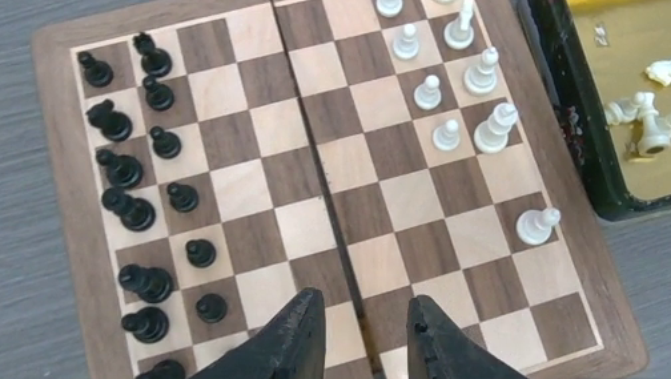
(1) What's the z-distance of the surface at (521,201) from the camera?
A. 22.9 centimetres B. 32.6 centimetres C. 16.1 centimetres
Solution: B.
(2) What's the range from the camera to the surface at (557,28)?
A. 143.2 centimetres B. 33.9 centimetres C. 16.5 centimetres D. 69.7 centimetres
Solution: B.
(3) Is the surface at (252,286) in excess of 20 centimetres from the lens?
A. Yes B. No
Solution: A.
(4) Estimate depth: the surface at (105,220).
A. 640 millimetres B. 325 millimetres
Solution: B.
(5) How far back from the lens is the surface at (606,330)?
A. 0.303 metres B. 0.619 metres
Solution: A.
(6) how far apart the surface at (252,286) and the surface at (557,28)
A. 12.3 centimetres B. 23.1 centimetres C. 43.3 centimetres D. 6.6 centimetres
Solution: B.
